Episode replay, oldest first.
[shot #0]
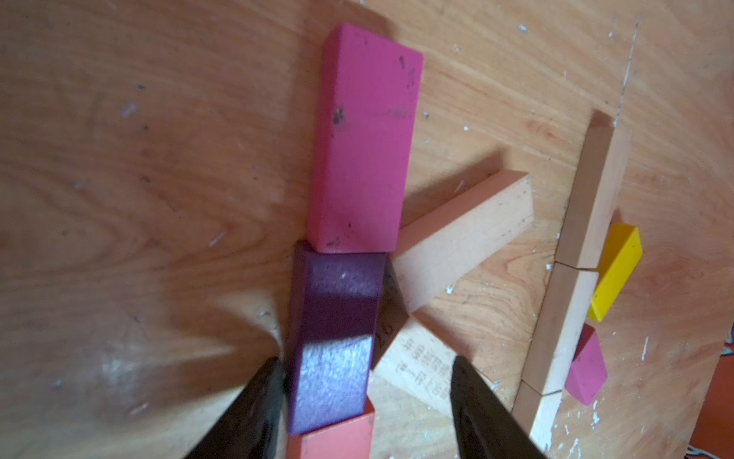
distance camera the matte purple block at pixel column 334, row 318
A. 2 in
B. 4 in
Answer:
B
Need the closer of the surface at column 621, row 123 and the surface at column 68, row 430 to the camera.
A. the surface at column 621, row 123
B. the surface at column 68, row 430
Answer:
B
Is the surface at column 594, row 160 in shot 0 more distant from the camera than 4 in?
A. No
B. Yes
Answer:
B
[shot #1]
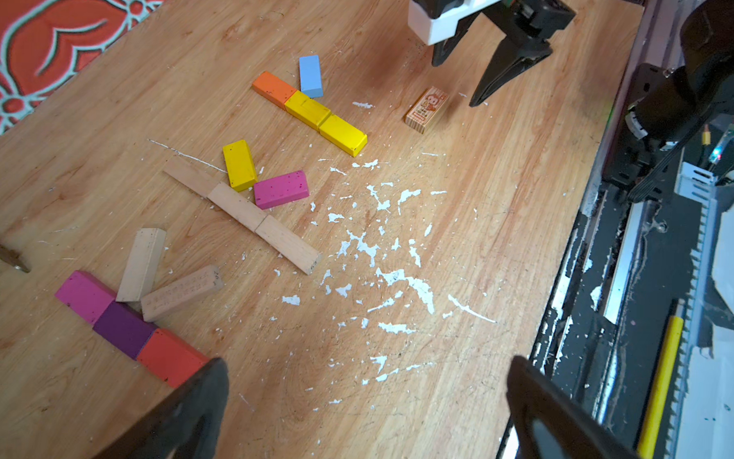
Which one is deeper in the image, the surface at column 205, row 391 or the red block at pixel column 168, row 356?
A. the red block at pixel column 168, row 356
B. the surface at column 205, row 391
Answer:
A
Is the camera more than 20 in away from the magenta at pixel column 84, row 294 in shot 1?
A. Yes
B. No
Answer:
B
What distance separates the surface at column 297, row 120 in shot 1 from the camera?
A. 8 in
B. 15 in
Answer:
B
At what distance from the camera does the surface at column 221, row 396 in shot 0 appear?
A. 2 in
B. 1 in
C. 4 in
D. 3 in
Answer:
C
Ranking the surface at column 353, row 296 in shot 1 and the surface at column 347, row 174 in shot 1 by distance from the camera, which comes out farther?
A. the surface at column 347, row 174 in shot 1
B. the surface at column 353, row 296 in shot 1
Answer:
A
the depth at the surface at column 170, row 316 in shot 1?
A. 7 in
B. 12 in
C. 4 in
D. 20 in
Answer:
B
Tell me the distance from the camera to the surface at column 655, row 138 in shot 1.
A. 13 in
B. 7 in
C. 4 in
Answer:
A
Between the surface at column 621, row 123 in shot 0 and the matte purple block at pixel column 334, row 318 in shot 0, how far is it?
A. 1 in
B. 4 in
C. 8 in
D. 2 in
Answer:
C
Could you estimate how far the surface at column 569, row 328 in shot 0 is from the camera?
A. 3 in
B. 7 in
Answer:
B
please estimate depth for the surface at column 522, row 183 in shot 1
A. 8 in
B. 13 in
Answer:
B
